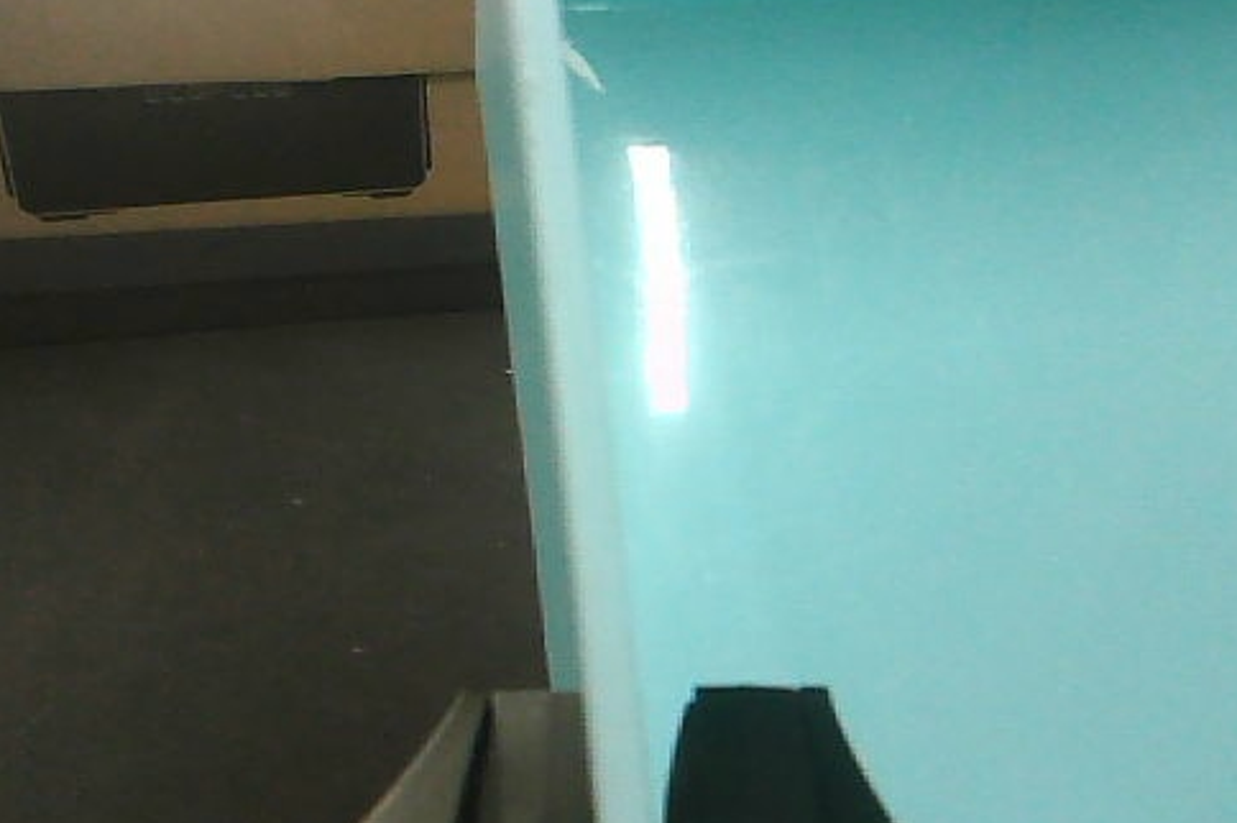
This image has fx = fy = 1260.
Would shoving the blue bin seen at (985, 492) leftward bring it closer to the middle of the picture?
yes
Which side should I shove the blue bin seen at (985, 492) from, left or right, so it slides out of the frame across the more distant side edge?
right
